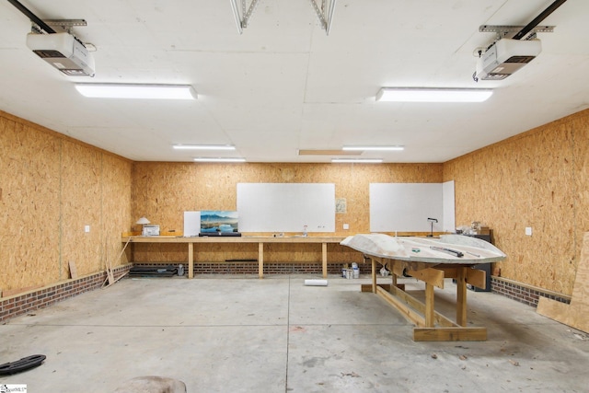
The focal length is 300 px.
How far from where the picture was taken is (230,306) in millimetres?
4648

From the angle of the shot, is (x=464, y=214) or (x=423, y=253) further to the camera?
(x=464, y=214)

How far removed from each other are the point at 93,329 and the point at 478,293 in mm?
6052

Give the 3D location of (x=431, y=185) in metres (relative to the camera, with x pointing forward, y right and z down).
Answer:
(7.64, 3.44, -0.28)

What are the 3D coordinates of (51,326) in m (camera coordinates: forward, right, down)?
(3.81, -3.05, 1.63)

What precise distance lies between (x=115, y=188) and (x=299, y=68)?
5.78 m

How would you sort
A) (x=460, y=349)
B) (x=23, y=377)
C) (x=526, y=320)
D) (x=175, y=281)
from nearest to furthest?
(x=23, y=377)
(x=460, y=349)
(x=526, y=320)
(x=175, y=281)

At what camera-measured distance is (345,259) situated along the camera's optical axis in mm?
7414

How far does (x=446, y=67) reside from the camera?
9.11 feet

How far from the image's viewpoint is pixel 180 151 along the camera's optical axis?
6.39m

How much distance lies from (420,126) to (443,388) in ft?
11.4

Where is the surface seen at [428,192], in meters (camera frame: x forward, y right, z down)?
(7.61, 3.36, -0.09)

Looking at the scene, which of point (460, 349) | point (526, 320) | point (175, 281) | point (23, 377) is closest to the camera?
point (23, 377)

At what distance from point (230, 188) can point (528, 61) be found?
632 centimetres

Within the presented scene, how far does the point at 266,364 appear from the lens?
2.84 m

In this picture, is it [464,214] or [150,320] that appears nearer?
[150,320]

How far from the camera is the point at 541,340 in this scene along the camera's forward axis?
333 cm

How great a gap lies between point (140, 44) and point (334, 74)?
167 cm

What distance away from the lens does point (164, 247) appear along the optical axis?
24.2 ft

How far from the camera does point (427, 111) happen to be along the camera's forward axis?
393 centimetres

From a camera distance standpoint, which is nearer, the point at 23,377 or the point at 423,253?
the point at 23,377

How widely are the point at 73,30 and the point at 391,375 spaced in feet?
12.2

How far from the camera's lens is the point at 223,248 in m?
7.41
